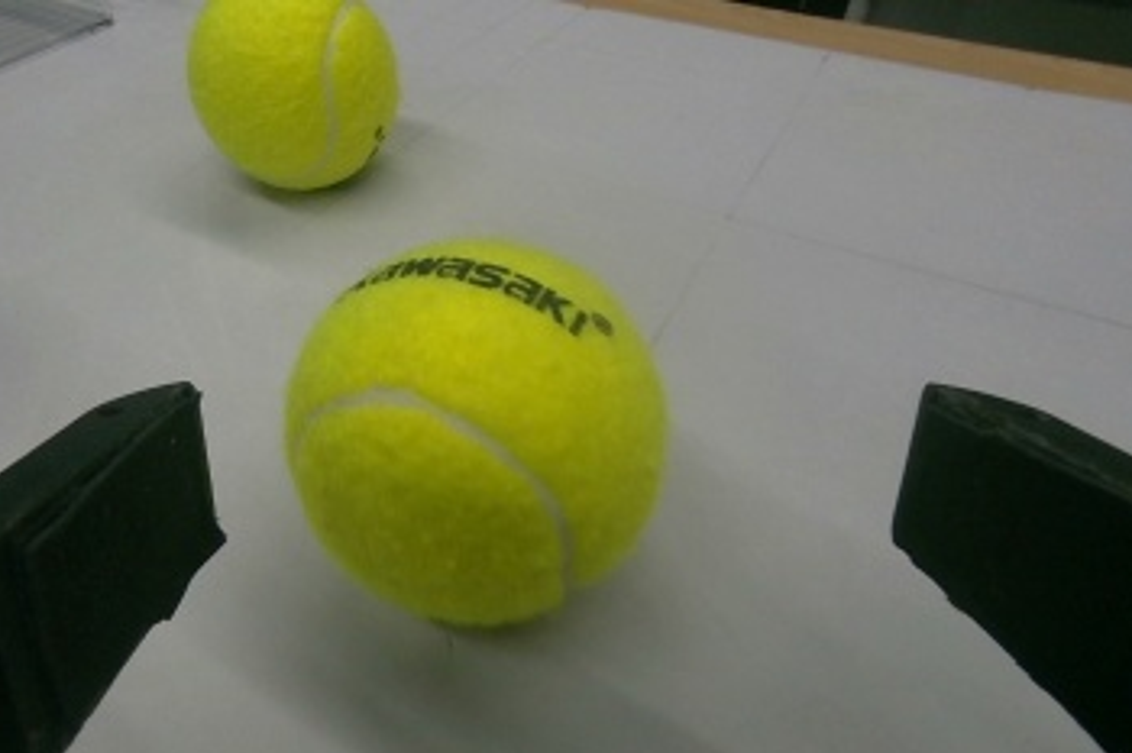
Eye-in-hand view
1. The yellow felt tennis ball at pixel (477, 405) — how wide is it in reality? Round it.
approx. 2 in
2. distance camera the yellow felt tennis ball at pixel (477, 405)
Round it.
approx. 4 in
